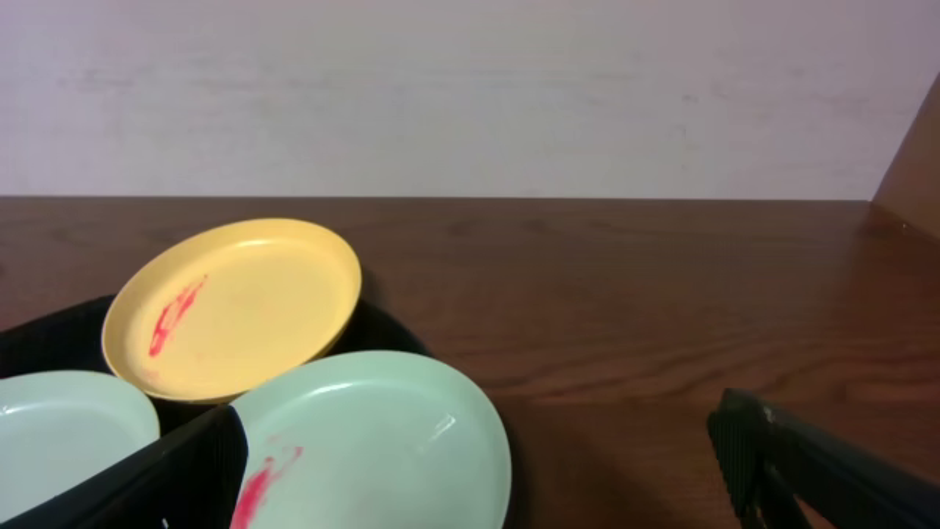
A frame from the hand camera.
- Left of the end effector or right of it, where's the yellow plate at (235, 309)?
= left
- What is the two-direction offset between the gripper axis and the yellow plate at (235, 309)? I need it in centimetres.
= left by 18 / down by 11
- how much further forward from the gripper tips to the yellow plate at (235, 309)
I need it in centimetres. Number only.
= 25
